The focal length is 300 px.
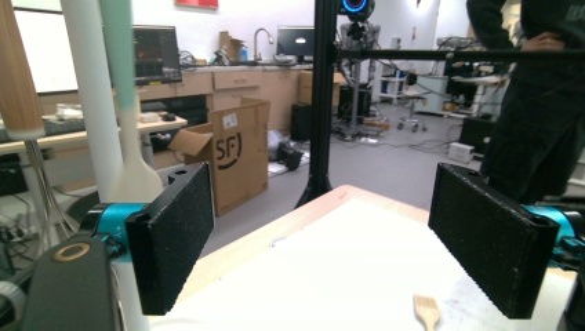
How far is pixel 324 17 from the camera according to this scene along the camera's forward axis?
1.337 m

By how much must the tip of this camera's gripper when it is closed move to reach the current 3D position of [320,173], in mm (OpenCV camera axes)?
(139, 35, 1474)

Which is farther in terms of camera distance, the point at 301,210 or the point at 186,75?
the point at 186,75

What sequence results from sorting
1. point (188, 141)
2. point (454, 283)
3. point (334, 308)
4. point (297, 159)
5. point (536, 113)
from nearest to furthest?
point (334, 308) < point (454, 283) < point (536, 113) < point (188, 141) < point (297, 159)

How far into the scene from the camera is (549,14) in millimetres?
1044

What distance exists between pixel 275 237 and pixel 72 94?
1.584m

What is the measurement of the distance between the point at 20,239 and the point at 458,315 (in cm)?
205.8

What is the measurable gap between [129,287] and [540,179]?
1537 mm

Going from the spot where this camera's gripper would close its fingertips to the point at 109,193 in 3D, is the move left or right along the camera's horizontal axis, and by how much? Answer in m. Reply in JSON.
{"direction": "left", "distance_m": 0.142}

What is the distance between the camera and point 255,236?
0.618 metres

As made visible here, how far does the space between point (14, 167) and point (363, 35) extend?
2478 mm

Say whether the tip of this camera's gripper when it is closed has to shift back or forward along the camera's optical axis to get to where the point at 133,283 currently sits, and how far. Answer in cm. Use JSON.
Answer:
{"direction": "forward", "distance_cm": 13.0}

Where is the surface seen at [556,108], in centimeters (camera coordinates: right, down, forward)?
(95.7, -20.6, 107.7)

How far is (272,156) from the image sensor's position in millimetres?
2725

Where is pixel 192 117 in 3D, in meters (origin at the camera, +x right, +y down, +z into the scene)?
(-0.914, -0.429, 2.729)

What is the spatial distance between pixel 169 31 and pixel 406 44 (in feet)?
16.914

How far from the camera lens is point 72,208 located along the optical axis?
1088mm

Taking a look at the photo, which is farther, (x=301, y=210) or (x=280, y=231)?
(x=301, y=210)

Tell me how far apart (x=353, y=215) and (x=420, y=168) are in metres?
2.275

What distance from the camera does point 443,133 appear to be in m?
3.927

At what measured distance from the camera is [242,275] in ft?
1.610

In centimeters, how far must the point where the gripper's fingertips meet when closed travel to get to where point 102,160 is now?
17.0

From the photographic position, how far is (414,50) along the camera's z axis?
44.99 inches

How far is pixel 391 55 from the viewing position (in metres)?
1.217

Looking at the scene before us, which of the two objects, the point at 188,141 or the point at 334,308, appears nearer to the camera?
the point at 334,308

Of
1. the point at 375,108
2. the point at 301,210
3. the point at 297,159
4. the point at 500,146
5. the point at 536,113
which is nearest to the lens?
the point at 301,210

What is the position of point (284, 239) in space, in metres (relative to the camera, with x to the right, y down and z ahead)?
(-0.015, 0.146, 0.588)
